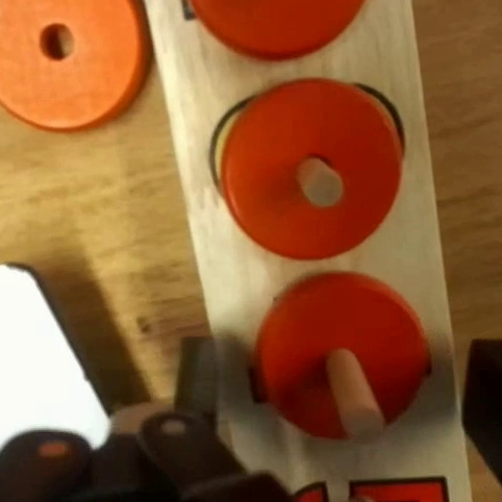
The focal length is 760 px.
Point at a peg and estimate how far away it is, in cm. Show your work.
Position in the image: (351, 392)
Opposite edges: (335, 349), (367, 433)
Span in pixels = sqrt((367 - 335)**2 + (433 - 349)**2) = 90 px
Actual span ~ 1.7 cm
Distance from the camera = focal length * actual span / span in pixels = 760 * 1.7 / 90 = 14.4 cm
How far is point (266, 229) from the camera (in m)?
0.144
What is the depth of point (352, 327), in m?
0.148
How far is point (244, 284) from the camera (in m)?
0.152
